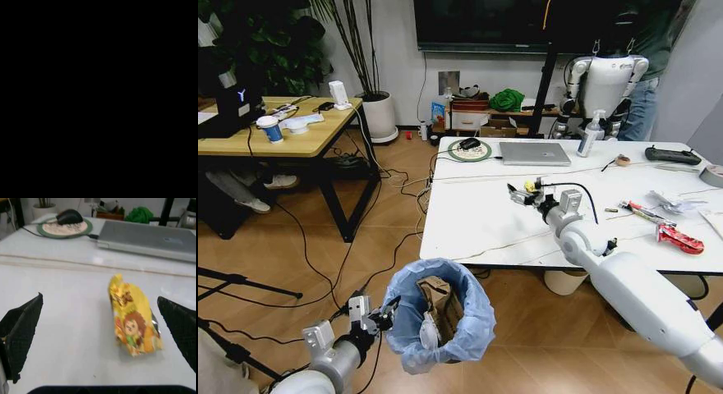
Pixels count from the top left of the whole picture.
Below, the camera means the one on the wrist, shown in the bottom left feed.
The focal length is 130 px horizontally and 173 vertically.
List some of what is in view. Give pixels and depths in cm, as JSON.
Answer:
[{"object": "yellow wrapper", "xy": [134, 318], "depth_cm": 18.3}]

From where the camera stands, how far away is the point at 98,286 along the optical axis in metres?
0.273

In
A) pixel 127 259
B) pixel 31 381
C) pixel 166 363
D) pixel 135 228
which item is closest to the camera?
pixel 31 381

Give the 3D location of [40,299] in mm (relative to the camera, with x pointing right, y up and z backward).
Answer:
(-49, -2, -108)

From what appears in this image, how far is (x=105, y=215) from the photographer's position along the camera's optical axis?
5.812 feet

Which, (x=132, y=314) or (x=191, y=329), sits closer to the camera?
(x=191, y=329)

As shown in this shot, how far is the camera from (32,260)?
320 millimetres

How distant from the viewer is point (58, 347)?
178 millimetres

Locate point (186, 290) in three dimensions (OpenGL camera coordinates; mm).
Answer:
(181, 9, -288)

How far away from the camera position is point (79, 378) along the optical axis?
156 mm

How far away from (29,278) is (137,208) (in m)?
1.837

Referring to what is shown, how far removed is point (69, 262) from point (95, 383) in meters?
0.230

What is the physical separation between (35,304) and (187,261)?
1.300 feet

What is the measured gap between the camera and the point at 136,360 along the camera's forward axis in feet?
0.587

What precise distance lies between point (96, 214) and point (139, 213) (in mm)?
561

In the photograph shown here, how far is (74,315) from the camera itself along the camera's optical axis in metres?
0.218

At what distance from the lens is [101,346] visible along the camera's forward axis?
0.186 m

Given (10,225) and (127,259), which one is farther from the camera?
(10,225)
